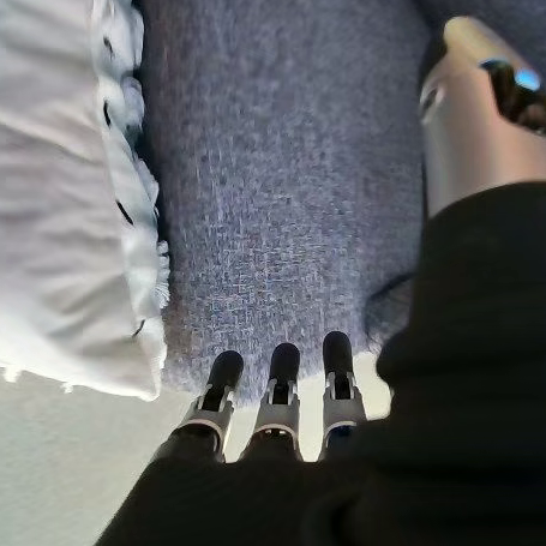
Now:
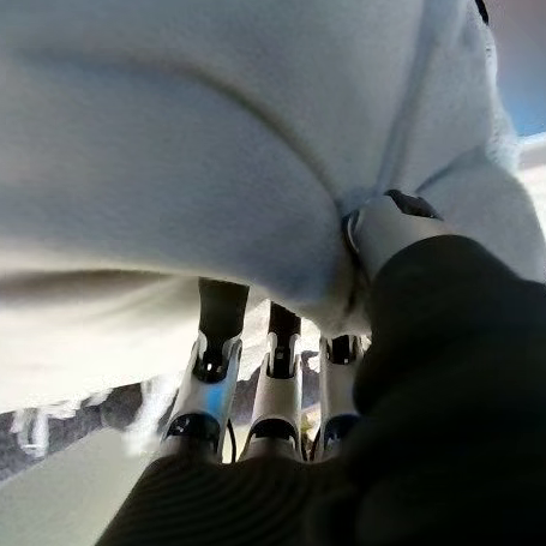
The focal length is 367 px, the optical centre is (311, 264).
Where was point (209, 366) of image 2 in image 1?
moved
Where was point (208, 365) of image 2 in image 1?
moved
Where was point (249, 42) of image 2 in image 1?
out of view
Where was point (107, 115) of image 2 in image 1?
out of view
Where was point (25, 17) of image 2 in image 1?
out of view
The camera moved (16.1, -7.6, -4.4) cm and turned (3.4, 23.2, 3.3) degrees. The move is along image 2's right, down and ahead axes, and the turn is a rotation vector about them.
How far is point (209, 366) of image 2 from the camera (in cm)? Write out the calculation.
In image 1: it moved, so can't triangulate
Estimated depth ≈ 11.0 cm
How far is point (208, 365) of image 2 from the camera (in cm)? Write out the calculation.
In image 1: it moved, so can't triangulate
Estimated depth ≈ 11.0 cm
